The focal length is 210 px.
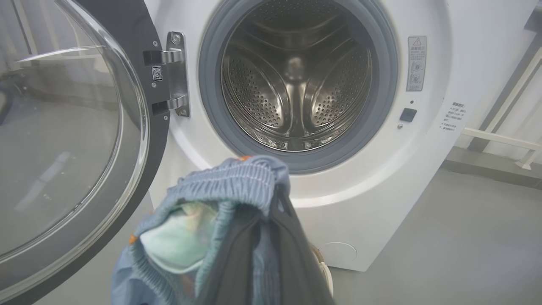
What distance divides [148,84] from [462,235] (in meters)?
1.058

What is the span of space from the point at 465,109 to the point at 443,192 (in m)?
0.876

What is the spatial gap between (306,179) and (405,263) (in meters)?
0.462

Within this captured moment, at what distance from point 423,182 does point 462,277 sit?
47.1 centimetres

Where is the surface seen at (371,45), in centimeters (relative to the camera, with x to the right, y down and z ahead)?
(14.9, -15.1, 30.4)

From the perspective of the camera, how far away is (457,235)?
0.737 m

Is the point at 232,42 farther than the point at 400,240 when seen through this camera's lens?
No

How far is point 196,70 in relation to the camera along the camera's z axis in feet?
1.111

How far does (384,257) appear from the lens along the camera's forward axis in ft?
2.034

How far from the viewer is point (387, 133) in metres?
0.365

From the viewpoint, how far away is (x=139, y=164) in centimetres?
30.4

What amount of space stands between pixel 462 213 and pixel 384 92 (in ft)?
2.911

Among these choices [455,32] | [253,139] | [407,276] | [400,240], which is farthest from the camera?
[400,240]

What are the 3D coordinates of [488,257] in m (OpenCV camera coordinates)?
(0.730, 0.365, 0.666)

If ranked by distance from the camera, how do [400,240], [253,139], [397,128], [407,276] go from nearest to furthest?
[397,128] < [253,139] < [407,276] < [400,240]

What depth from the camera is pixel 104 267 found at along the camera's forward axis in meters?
0.485

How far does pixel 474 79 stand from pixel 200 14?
0.405 meters

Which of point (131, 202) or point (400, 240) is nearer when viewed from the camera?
point (131, 202)

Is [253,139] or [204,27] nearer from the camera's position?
[204,27]

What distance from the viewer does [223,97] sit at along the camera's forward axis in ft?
1.248

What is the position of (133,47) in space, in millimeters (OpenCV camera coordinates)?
(-167, -123, 253)

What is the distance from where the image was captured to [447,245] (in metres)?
0.692

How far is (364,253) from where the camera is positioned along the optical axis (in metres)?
0.503
